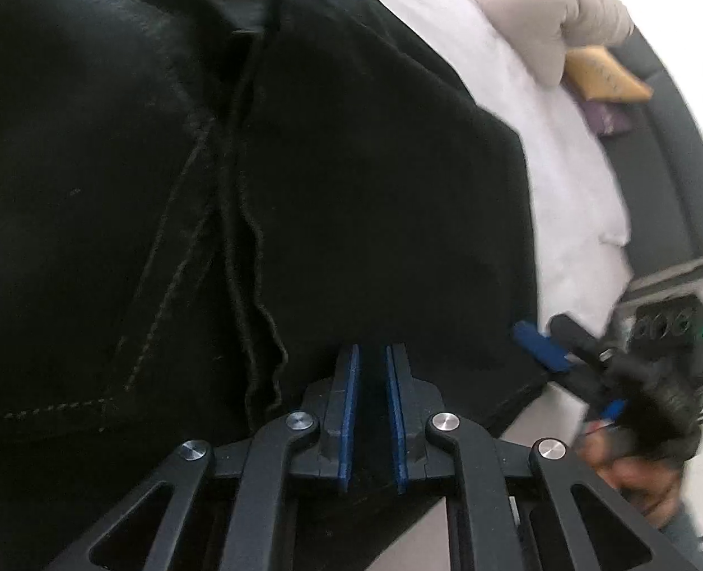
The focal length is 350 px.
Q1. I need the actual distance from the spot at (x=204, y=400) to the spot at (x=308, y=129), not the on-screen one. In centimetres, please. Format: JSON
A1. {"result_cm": 9.2}

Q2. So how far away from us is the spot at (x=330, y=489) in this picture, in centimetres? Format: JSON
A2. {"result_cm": 7.1}

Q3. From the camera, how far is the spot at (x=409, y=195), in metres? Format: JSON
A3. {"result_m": 0.149}

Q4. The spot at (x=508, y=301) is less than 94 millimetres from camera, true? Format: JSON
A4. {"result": false}

